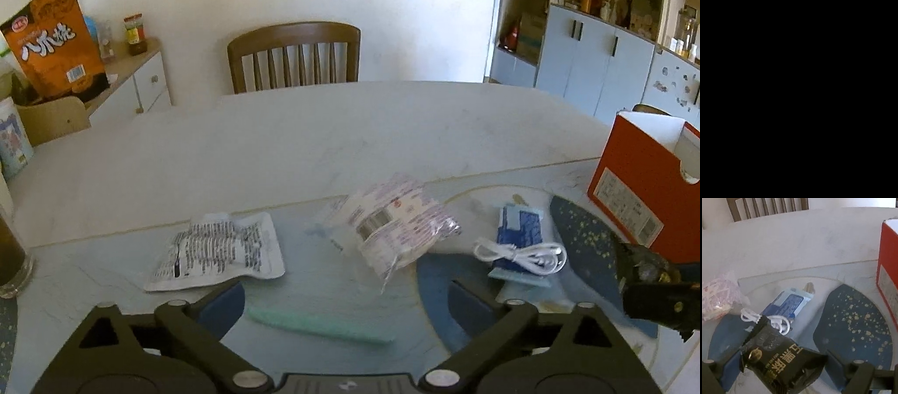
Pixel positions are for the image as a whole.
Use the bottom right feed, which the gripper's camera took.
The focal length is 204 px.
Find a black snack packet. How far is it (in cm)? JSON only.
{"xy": [782, 364], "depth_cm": 12.1}
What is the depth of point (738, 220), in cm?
104.9
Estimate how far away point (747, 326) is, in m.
0.284
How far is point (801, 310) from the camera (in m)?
0.288
